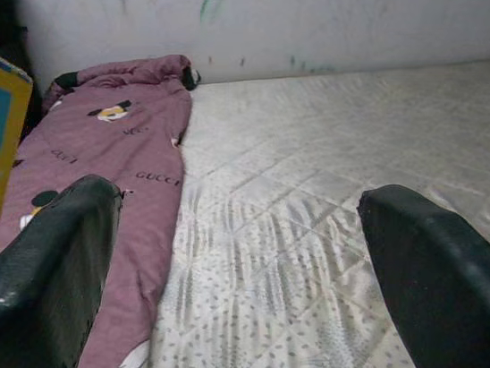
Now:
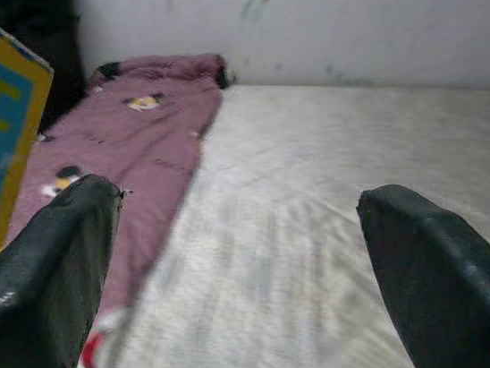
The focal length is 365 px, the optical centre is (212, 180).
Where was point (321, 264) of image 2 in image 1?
[332, 261]
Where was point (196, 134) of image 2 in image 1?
[174, 141]
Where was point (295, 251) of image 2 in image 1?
[304, 251]
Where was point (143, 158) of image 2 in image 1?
[125, 172]
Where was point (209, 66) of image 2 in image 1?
[174, 68]
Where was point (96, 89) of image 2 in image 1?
[55, 103]
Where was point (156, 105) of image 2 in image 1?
[125, 114]
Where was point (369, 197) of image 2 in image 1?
on the gripper
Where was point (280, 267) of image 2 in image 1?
[293, 270]
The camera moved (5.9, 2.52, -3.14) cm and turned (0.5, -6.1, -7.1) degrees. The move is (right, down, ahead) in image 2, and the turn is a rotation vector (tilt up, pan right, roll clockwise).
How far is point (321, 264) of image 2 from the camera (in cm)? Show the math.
In image 1: (332, 261)
Lens distortion: small
With the camera's turn undone = (332, 261) rotated by (-0.5, 6.1, 7.1) degrees = (365, 285)
Parallax in x = 365 - 321 = 44 px
Pixels from centre = 365 - 212 = 153 px
Depth = (focal length · move right - pixels from centre · move ahead) / parallax = (365 · 5.9 - 153 · (-3.14)) / 44 = (2153.5 - (-480.42)) / 44 = 2633.92 / 44 = 59.9 cm
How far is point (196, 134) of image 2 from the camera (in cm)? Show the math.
In image 1: (174, 141)
Lens distortion: small
With the camera's turn undone = (174, 141) rotated by (-0.5, 6.1, 7.1) degrees = (218, 142)
Parallax in x = 218 - 196 = 22 px
Pixels from centre = 218 - 212 = 6 px
Depth = (focal length · move right - pixels from centre · move ahead) / parallax = (365 · 5.9 - 6 · (-3.14)) / 22 = (2153.5 - (-18.84)) / 22 = 2172.34 / 22 = 98.7 cm
